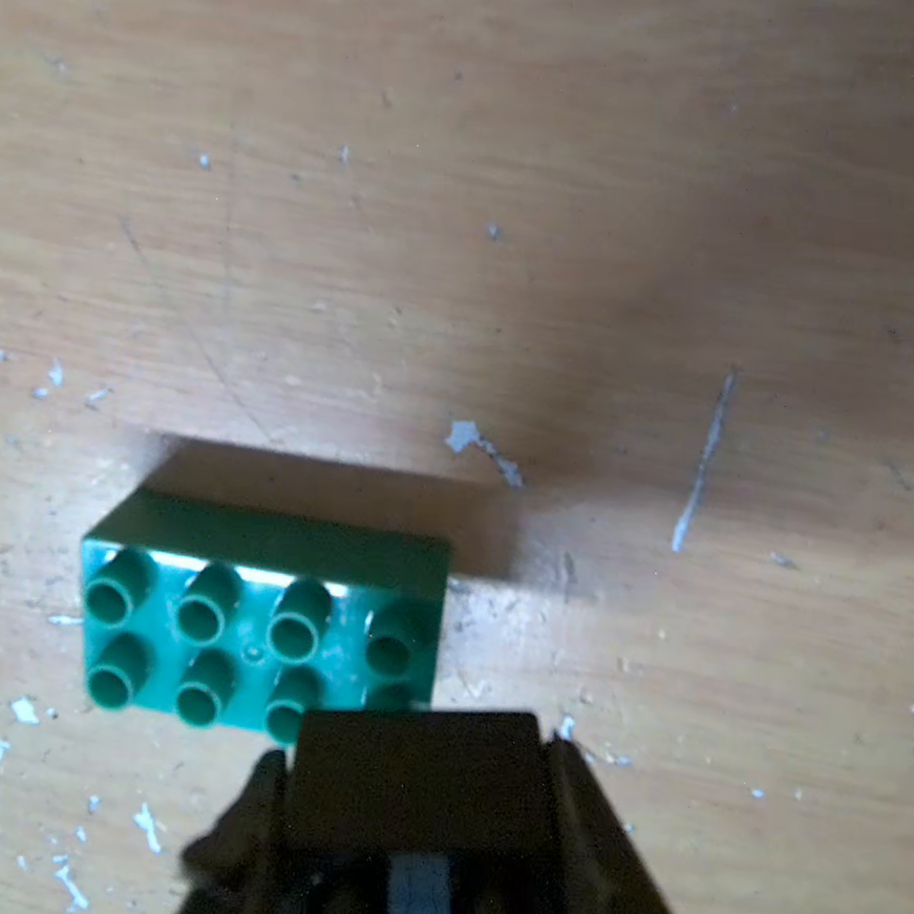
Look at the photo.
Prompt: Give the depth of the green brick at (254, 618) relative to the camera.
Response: Close to 11.8 centimeters.

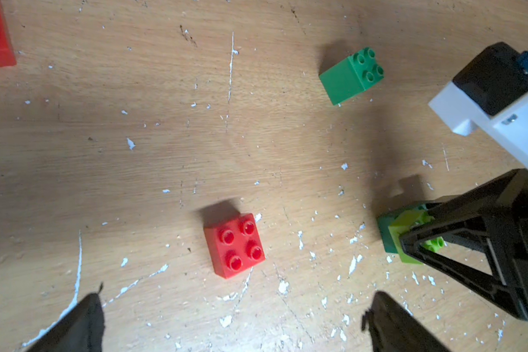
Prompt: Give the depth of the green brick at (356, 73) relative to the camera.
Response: Close to 25.3 centimeters.

